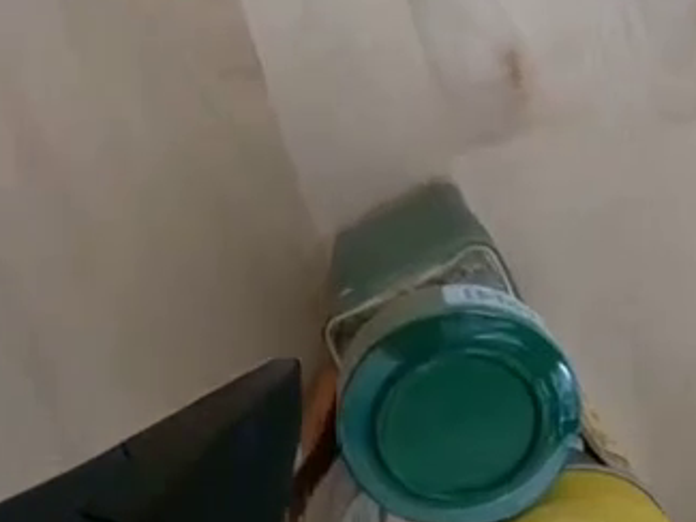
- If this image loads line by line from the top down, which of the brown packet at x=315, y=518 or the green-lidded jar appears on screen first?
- The green-lidded jar.
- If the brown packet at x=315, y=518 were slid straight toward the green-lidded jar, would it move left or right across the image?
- Right.
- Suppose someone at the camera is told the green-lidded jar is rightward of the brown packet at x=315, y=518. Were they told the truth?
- Yes.
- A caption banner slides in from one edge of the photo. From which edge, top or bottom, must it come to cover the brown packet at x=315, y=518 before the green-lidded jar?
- Bottom.
